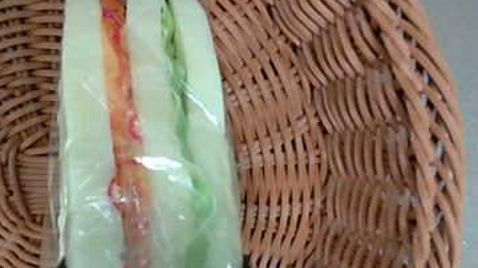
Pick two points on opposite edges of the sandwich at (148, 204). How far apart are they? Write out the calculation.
Physical span: about 4.8 cm
Edge pixels: (61, 207), (238, 202)
Span in the image = sqrt((238 - 61)^2 + (207 - 202)^2) = 177 px
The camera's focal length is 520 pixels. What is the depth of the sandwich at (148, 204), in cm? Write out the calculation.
Distance = focal length * physical span / span in the image = 520 * 4.8 / 177 = 14.1 cm
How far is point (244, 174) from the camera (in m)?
0.213
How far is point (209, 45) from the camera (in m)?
0.163
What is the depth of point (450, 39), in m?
0.215
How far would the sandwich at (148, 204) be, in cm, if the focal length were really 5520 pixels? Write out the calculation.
Distance = focal length * physical span / span in the image = 5520 * 4.8 / 177 = 149.7 cm
